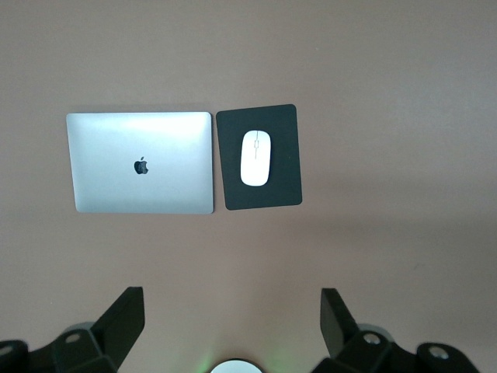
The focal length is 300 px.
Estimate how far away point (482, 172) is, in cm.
61.7
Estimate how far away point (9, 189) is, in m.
0.661
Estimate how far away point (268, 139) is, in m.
0.611
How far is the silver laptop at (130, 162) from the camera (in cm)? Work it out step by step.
Actual span ≈ 30.4 cm
Opposite edges: (71, 163), (211, 162)
Span in pixels = √((211 − 71)² + (163 − 162)²) = 140 px
Distance from the camera = focal length × actual span / span in pixels = 300 × 30.4 / 140 = 65.1 cm
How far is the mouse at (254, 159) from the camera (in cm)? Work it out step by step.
Actual span ≈ 11.4 cm
Opposite edges: (253, 186), (257, 130)
Span in pixels = √((257 − 253)² + (186 − 130)²) = 56 px
Distance from the camera = focal length × actual span / span in pixels = 300 × 11.4 / 56 = 61.1 cm
